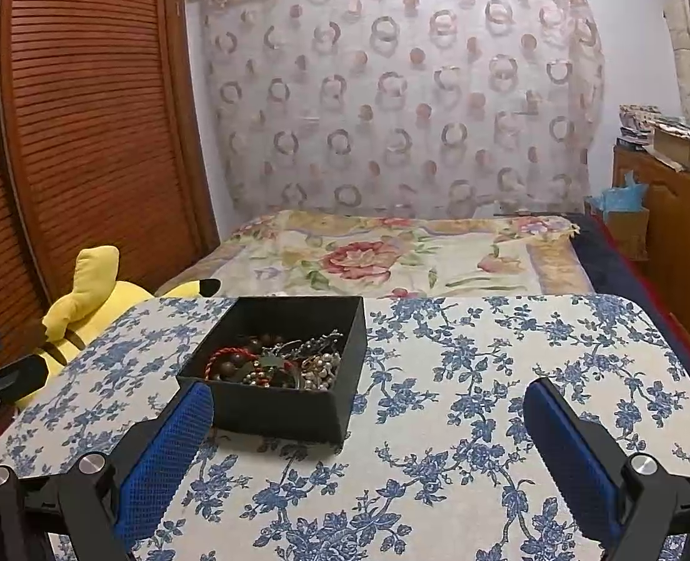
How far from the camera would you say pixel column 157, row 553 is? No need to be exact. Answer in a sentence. Pixel column 157, row 553 is at a depth of 19 cm.
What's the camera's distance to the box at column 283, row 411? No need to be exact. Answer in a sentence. In this image, the depth of the box at column 283, row 411 is roughly 26 cm.
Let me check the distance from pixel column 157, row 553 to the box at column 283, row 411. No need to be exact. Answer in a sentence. The vector from pixel column 157, row 553 to the box at column 283, row 411 has a length of 14 cm.
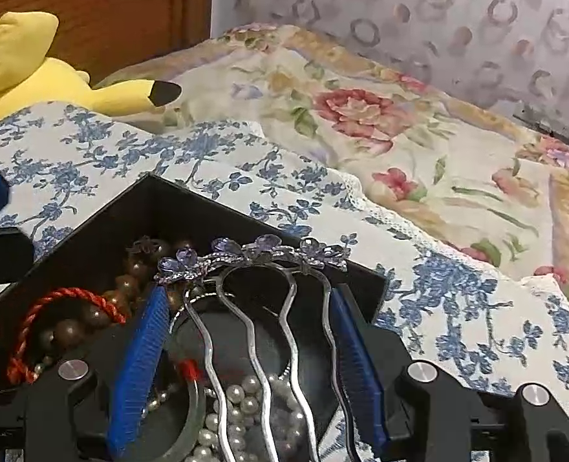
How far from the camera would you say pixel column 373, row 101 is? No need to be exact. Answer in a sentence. Pixel column 373, row 101 is at a depth of 106 cm.
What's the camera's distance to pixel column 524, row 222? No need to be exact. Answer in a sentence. In this image, the depth of pixel column 524, row 222 is roughly 75 cm.
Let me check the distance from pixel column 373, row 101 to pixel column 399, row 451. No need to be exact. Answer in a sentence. The vector from pixel column 373, row 101 to pixel column 399, row 451 has a length of 109 cm.
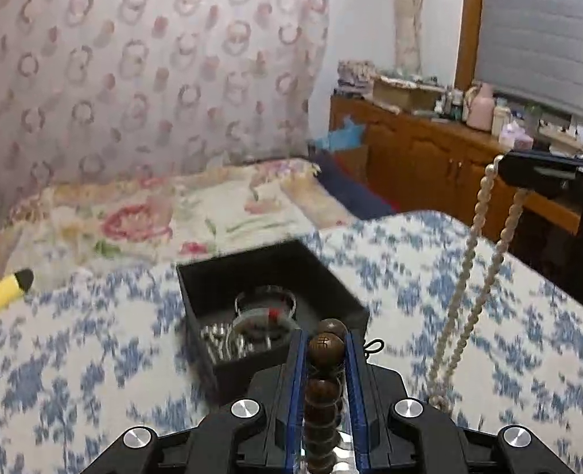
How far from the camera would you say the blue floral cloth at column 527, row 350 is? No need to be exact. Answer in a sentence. The blue floral cloth at column 527, row 350 is at a depth of 29 cm.
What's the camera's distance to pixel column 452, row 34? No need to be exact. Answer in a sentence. In this image, the depth of pixel column 452, row 34 is roughly 171 cm.
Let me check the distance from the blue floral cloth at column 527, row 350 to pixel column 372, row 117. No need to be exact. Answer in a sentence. The vector from the blue floral cloth at column 527, row 350 to pixel column 372, row 117 has a length of 187 cm.
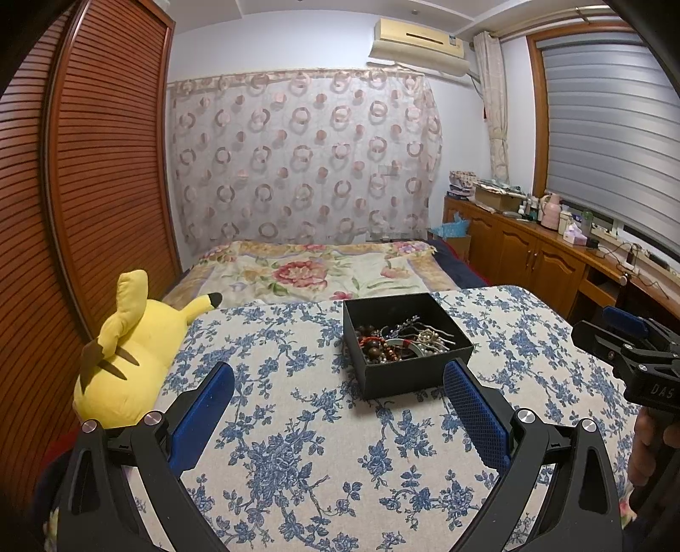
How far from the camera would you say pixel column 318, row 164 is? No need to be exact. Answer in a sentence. Pixel column 318, row 164 is at a depth of 192 cm.
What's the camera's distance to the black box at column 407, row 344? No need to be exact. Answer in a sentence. In this image, the depth of the black box at column 407, row 344 is roughly 32 cm.
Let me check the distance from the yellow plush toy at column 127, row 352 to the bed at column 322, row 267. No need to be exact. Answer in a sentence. The vector from the yellow plush toy at column 127, row 352 to the bed at column 322, row 267 has a length of 97 cm.
